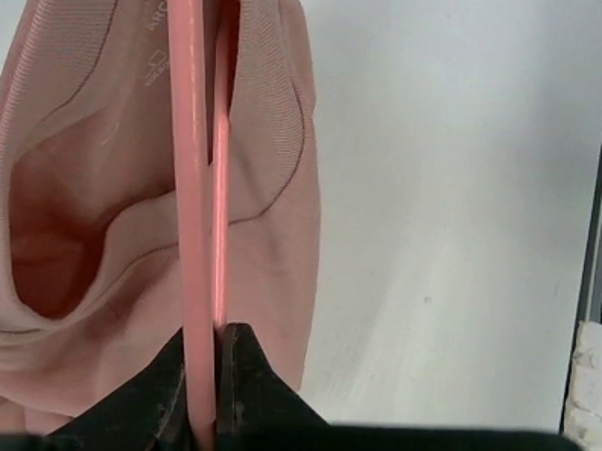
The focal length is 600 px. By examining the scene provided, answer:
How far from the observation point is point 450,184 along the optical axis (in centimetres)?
43.3

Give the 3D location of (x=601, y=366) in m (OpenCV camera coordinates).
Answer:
(0.183, 0.087, 0.377)

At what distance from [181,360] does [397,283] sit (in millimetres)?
282

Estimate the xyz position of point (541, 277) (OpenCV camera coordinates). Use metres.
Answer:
(0.157, 0.035, 0.406)

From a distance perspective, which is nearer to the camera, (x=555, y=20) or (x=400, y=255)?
(x=400, y=255)

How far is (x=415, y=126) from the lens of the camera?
456mm

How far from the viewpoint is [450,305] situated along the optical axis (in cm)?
38.0

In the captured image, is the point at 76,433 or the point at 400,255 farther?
the point at 400,255

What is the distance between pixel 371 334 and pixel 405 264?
0.06 metres

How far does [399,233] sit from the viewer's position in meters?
0.40

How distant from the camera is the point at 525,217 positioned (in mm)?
430

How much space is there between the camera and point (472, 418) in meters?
0.34

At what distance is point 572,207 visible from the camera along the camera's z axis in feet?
1.46

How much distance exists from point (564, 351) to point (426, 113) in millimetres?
196

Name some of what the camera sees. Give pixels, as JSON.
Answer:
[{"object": "hanger", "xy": [190, 122]}]

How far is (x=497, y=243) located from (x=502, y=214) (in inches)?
0.98

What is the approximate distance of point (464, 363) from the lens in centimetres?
36.1

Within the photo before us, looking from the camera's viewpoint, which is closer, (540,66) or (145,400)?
(145,400)
